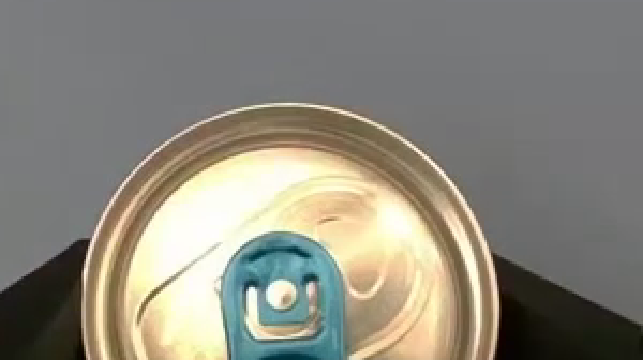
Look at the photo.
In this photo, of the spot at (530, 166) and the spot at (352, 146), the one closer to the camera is the spot at (352, 146).
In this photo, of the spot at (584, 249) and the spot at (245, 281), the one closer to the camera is the spot at (245, 281).
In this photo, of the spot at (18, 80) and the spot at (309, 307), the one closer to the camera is the spot at (309, 307).
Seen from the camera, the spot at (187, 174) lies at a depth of 3.8 inches.
